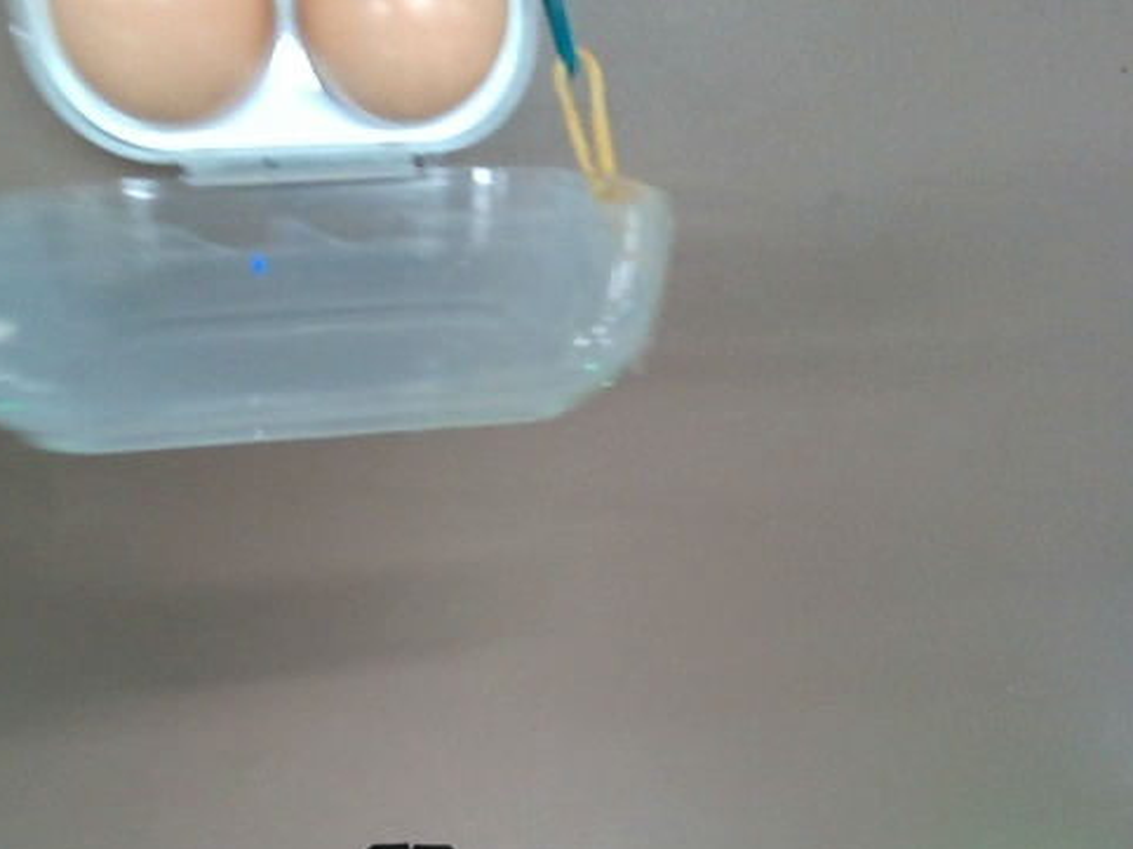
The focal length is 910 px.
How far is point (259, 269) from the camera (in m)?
0.235
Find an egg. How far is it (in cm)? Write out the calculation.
Location: (400, 48)
Edge pixels: (306, 50), (499, 50)
Size in the image = 499 - 306 = 193 px
Actual size: about 3.8 cm
Depth = focal length * actual size / size in the image = 910 * 3.8 / 193 = 17.9 cm
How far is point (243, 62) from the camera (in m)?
0.173
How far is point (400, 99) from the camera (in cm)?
17.9
